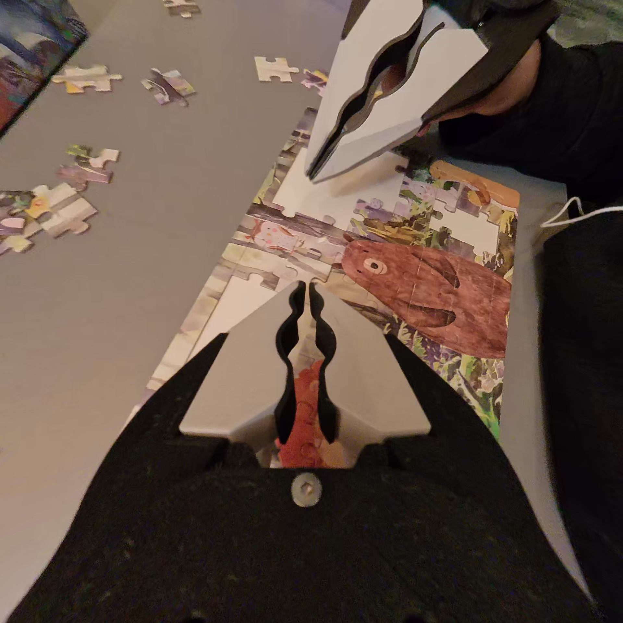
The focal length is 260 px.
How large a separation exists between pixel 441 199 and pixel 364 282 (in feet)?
0.375

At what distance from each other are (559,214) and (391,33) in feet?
0.719

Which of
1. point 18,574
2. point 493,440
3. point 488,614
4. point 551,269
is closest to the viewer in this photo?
point 488,614

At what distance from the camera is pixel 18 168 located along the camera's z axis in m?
0.184

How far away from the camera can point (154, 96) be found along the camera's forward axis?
0.223 metres

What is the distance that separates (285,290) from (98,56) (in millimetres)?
293

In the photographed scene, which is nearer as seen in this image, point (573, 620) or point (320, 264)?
point (573, 620)

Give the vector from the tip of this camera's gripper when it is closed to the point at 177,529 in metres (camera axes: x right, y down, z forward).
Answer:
(-0.023, 0.052, -0.108)

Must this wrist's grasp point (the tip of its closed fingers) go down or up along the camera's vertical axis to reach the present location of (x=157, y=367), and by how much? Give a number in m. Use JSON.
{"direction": "down", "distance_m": 0.048}

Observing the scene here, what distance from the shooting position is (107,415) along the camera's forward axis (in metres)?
0.145

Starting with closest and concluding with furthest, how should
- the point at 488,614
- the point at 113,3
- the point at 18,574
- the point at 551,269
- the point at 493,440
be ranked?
1. the point at 488,614
2. the point at 493,440
3. the point at 18,574
4. the point at 551,269
5. the point at 113,3

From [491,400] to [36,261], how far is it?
31.2 centimetres

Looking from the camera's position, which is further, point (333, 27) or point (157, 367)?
point (333, 27)

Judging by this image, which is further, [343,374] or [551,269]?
[551,269]

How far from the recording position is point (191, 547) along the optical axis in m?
0.043

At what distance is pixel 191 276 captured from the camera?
17.7 cm

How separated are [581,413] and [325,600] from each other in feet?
0.701

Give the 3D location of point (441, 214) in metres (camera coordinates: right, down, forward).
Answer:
(0.112, -0.084, 0.226)

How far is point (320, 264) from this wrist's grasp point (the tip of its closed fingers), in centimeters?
4.6

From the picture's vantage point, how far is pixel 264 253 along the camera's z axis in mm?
191

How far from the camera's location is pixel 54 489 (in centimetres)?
13.1

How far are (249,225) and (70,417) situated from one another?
6.24 inches

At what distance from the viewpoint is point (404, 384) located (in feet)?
0.252

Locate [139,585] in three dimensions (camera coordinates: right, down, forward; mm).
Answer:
(-26, 41, 39)

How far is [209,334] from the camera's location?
0.547ft

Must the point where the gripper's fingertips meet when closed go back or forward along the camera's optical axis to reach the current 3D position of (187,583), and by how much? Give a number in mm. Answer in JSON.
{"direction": "back", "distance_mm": 113}

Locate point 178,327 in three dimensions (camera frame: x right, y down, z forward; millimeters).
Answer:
(-84, 10, 165)
